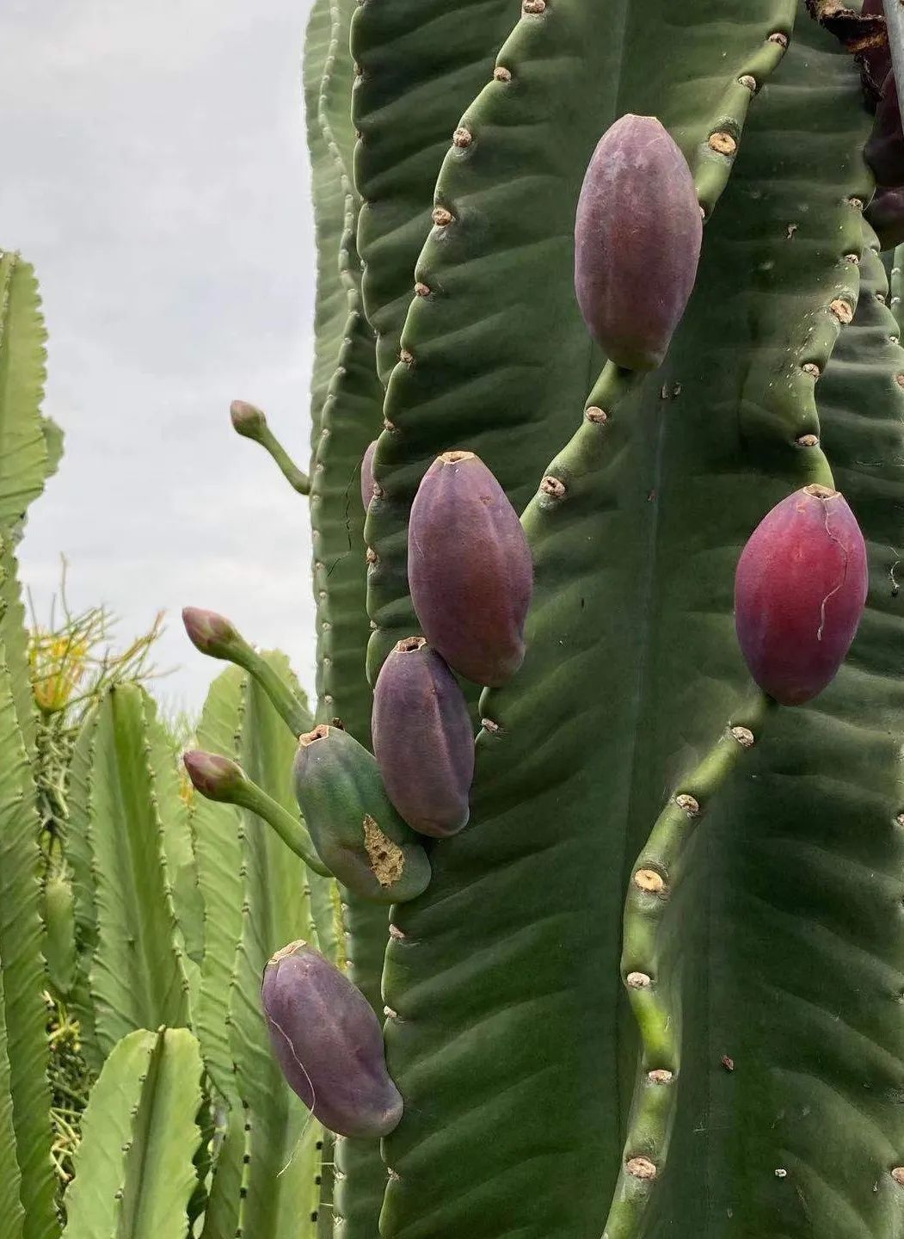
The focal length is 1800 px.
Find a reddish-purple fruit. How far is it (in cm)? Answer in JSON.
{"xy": [636, 242], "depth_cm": 58.8}
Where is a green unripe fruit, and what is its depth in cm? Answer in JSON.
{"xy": [357, 819], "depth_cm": 62.2}
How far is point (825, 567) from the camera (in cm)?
57.5
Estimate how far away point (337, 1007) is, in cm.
62.4
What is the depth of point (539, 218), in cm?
69.0
